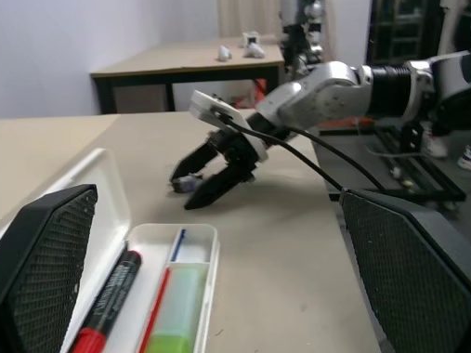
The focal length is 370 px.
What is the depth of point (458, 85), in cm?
35.1
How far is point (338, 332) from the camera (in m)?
0.25
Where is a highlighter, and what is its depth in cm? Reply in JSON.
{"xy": [167, 341], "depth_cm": 25.0}
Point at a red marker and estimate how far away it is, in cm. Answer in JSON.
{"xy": [102, 320], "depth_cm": 26.1}
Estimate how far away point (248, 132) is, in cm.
39.1
